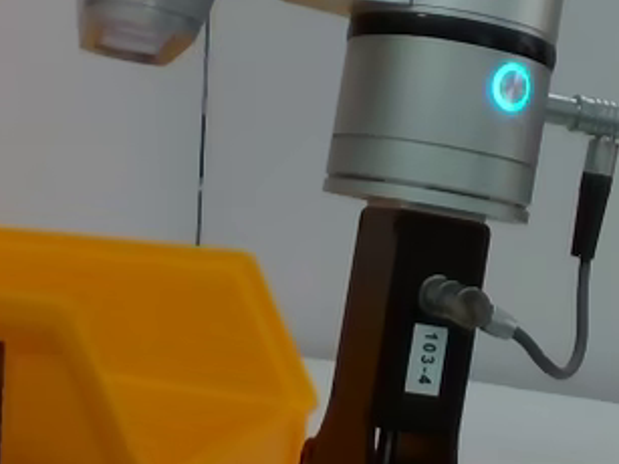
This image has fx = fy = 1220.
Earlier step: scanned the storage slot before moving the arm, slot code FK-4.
Input: Does the camera see the surface at column 7, row 164 at a greater distance than the surface at column 271, row 142? Write 1 for yes and 0 for no.
Output: 0
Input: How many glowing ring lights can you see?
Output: There is one glowing ring light.
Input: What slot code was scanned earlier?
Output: Slot code FK-4.
Input: How much distance separates the camera from the bin at column 43, row 360? Give it in mm.
Output: roughly 412 mm
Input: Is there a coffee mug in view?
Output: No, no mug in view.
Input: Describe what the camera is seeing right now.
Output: A silver robot arm end with a glowing light ring and a dark cabled gripper attached, next to a yellow-orange plastic bin against a pale wall.
Input: Figure out whether the surface at column 81, row 190 or the surface at column 202, row 422 is nearer the camera.
Output: the surface at column 202, row 422
Input: Which sits further from the lens, the surface at column 480, row 440 or the surface at column 573, row 299?
Output: the surface at column 573, row 299
